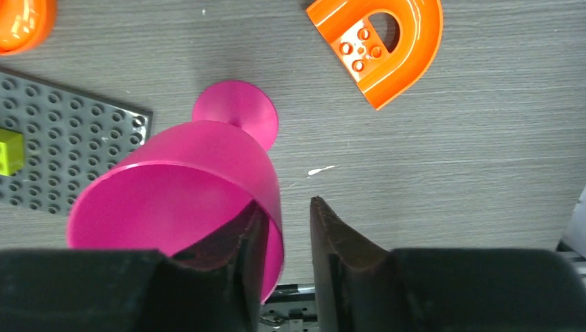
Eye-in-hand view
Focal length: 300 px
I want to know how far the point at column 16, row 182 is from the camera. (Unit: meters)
0.270 meters or so.
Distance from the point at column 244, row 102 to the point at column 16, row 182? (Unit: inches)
About 8.8 inches.
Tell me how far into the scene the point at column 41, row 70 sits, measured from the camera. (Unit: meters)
Looks like 0.238 meters.
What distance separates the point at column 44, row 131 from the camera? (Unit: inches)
About 9.8 inches.
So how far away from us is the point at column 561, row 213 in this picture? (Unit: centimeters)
Close to 32.9 centimeters.
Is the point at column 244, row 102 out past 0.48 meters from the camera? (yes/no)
no
